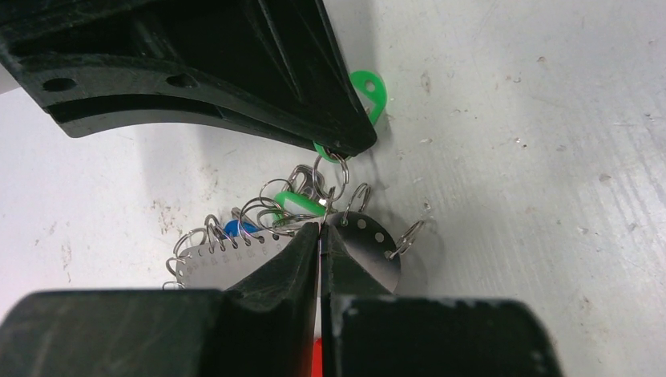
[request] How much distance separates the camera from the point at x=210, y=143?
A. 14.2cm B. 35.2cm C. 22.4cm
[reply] C. 22.4cm
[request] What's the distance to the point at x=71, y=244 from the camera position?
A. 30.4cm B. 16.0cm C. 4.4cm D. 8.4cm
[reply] A. 30.4cm
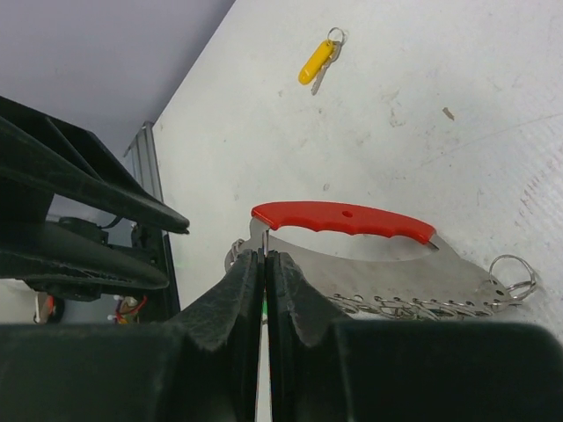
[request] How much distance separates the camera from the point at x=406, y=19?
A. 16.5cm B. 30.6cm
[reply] B. 30.6cm
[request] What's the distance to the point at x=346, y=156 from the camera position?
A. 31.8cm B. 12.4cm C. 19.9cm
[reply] A. 31.8cm
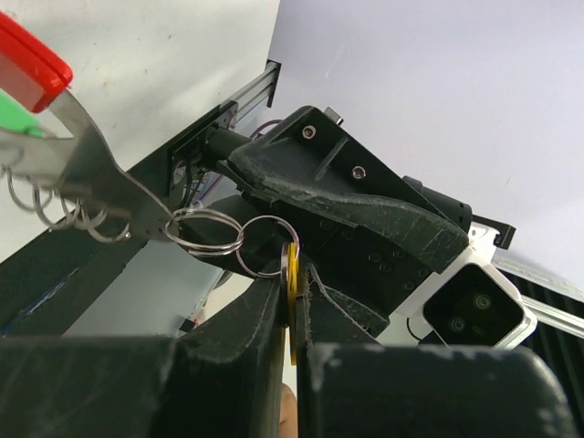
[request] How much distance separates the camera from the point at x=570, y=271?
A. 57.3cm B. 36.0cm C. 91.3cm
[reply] C. 91.3cm
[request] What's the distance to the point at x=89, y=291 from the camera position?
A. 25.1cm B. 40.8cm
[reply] B. 40.8cm
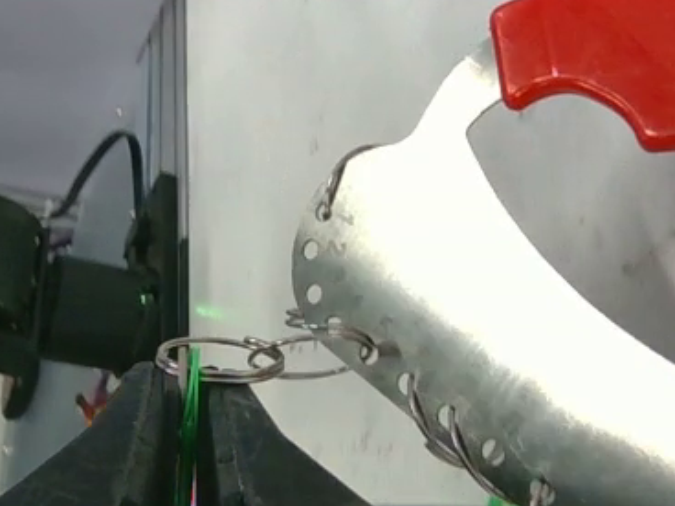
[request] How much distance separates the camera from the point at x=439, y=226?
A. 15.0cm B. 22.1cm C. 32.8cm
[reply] A. 15.0cm
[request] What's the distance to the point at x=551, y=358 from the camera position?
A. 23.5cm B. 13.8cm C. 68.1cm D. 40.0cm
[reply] B. 13.8cm
